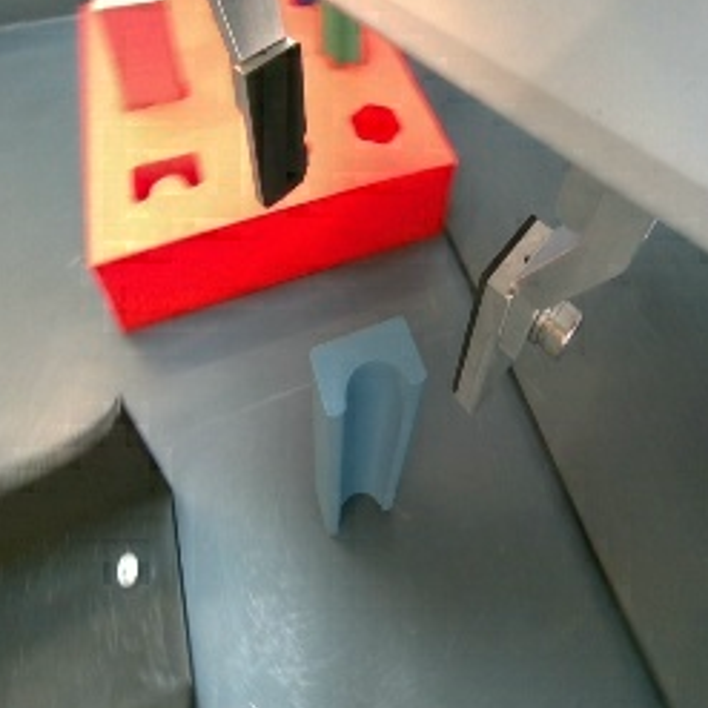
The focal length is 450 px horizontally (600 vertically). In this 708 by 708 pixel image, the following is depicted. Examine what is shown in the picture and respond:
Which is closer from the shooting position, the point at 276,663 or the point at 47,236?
the point at 276,663

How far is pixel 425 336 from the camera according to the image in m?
0.295

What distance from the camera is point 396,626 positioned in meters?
0.220

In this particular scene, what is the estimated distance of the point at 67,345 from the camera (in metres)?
0.279

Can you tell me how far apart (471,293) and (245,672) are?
222 mm

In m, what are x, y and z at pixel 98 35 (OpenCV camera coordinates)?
(-0.197, -0.185, 0.340)

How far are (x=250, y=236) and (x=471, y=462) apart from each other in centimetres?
16.6

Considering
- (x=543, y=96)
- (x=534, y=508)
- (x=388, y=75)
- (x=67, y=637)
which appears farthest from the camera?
(x=388, y=75)

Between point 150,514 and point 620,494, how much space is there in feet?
0.793

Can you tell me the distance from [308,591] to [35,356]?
0.204 metres

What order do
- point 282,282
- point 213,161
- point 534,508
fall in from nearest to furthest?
1. point 534,508
2. point 213,161
3. point 282,282

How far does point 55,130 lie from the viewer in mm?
367

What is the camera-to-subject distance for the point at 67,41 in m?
0.424

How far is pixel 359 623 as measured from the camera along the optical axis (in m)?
0.219

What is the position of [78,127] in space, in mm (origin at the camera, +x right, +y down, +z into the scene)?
(-232, -144, 371)

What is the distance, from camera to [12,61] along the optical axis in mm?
406

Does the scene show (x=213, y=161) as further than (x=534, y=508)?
Yes

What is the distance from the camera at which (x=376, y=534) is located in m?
0.238

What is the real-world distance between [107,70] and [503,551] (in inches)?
14.17

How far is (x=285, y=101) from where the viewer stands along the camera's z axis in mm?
137

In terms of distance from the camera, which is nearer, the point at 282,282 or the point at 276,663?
the point at 276,663

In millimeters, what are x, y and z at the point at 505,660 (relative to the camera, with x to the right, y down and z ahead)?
(73, 111, 215)

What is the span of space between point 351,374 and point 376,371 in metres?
0.012
